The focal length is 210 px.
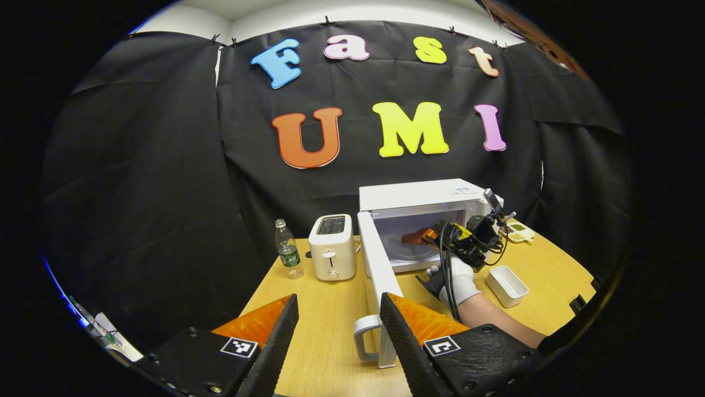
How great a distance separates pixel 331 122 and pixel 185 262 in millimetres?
884

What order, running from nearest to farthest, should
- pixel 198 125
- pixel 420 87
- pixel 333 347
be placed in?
1. pixel 333 347
2. pixel 198 125
3. pixel 420 87

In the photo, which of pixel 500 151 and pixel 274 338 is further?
pixel 500 151

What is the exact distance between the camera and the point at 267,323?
8.7 cm

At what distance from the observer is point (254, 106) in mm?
746

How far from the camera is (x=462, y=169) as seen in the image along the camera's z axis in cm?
86.2

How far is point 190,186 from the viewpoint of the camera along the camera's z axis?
23.18 inches

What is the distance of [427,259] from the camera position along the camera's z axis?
20.97 inches

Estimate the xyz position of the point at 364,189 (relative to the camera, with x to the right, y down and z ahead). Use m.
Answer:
(0.040, -0.034, 0.678)

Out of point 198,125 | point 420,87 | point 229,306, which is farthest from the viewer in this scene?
point 420,87

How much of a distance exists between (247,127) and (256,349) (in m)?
0.932

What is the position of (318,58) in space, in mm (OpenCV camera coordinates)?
(-146, -754, 721)

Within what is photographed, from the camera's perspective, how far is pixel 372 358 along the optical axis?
0.221 metres

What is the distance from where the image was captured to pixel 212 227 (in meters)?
0.673

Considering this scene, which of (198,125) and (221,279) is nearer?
(198,125)

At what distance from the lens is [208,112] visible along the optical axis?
24.98 inches

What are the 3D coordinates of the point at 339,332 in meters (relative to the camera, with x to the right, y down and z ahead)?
(-0.024, 0.326, 0.341)

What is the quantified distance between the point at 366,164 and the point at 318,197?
10.35 inches

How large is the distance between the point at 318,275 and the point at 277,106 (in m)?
0.792

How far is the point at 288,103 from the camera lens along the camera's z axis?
0.768 m

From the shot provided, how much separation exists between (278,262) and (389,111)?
83.7 centimetres

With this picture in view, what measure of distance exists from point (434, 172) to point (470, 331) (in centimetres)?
89.6

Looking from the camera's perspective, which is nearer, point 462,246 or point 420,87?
point 462,246
